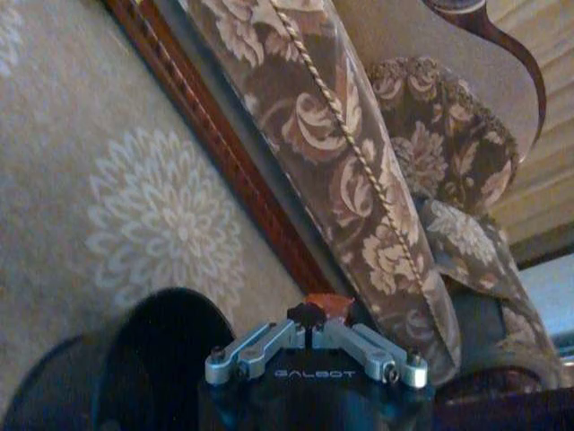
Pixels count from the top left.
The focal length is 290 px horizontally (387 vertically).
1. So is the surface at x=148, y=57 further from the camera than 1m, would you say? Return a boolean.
False
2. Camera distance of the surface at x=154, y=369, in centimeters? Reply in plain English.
The surface at x=154, y=369 sits 52.2cm from the camera.
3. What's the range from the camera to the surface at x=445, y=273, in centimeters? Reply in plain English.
The camera sees the surface at x=445, y=273 at a depth of 111.9cm.
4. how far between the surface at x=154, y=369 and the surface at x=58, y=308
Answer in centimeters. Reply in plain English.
The surface at x=154, y=369 and the surface at x=58, y=308 are 17.5cm apart.
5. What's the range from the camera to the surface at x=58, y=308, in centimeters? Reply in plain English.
Seen from the camera, the surface at x=58, y=308 lies at a depth of 48.8cm.
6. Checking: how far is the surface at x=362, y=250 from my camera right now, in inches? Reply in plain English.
From where the picture was taken, the surface at x=362, y=250 is about 30.7in away.
